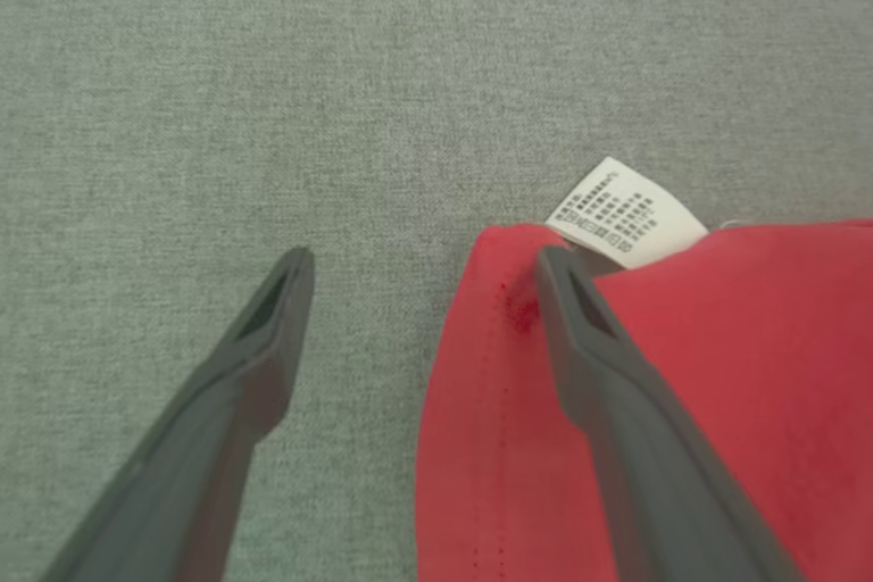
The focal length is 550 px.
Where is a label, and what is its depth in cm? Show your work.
Location: (626, 214)
Edges: (575, 188), (675, 251)
Span in the image = √((675 − 575)² + (251 − 188)²) = 118 px
True span ≈ 3.0 cm
Depth = focal length × true span / span in the image = 550 × 3.0 / 118 = 14.0 cm
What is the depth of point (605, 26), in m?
0.155
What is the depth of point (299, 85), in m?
0.138
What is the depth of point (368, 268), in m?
0.127
